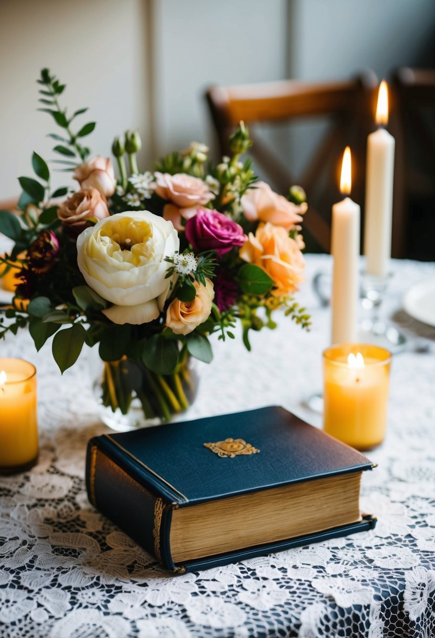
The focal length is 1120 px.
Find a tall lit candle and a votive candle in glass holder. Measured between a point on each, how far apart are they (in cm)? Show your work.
Tall lit candle: at (345, 259), depth: about 109.8 cm
Votive candle in glass holder: at (357, 393), depth: about 101.6 cm
Offset in the image plane: about 12.6 cm
Depth offset = 109.8 - 101.6 = 8.2 cm
Straight-line distance = sqrt(offset in the image plane^2 + depth offset^2) = sqrt(12.6^2 + 8.2^2) = 15.0 cm
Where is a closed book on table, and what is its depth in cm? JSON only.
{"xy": [226, 486], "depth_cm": 85.0}
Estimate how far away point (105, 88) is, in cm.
282.4
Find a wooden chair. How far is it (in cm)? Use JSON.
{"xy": [302, 108], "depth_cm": 197.7}
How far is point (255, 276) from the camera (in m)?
0.969
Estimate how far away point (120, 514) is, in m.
0.896
